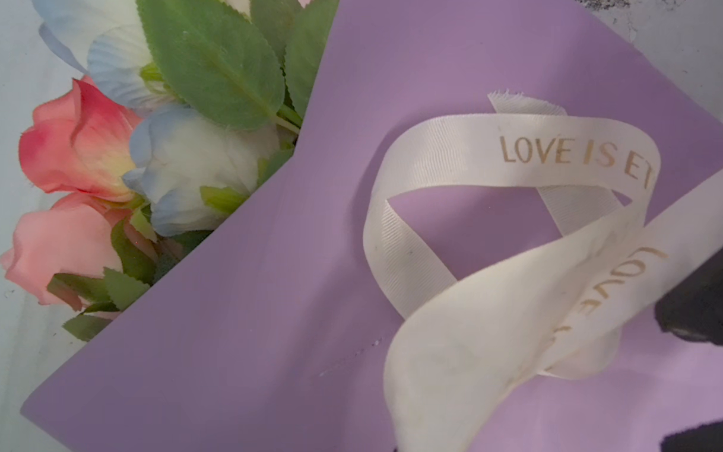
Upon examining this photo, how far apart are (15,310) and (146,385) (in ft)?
0.527

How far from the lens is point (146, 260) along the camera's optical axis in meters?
0.221

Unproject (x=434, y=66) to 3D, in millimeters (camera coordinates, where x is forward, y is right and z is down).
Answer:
(168, 31, -62)

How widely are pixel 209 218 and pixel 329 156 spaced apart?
0.060m

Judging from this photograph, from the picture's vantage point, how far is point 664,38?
0.179 m

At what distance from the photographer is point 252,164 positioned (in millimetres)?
184

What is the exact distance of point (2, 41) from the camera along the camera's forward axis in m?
0.328

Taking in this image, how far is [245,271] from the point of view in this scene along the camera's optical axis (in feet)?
0.553

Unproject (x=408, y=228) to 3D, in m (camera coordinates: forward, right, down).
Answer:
(0.154, 0.019, 0.001)

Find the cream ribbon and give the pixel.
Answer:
(462, 336)

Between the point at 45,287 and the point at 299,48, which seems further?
the point at 45,287

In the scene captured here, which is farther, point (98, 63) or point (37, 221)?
point (37, 221)

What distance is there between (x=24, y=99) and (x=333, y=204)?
26.7 centimetres

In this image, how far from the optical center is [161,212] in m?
0.181

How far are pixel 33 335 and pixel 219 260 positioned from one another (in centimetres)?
17.2

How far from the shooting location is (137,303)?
173mm

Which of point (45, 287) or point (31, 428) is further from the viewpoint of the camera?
point (31, 428)

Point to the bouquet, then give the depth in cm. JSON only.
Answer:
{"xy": [239, 324], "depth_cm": 16.6}

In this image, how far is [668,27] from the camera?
179mm
